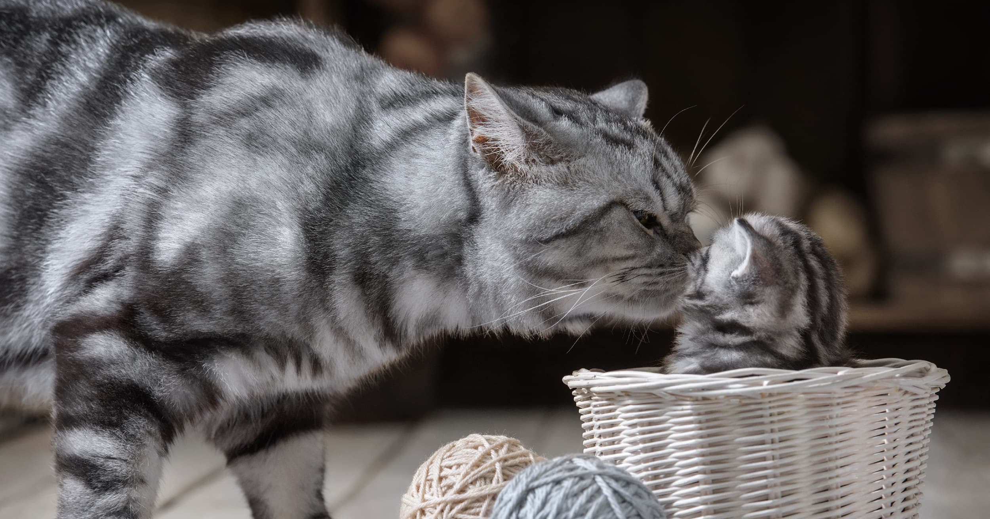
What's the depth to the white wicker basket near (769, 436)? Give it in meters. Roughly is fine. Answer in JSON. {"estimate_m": 0.57}
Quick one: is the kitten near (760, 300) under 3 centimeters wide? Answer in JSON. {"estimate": false}
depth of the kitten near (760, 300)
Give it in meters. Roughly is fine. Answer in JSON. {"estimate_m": 0.61}
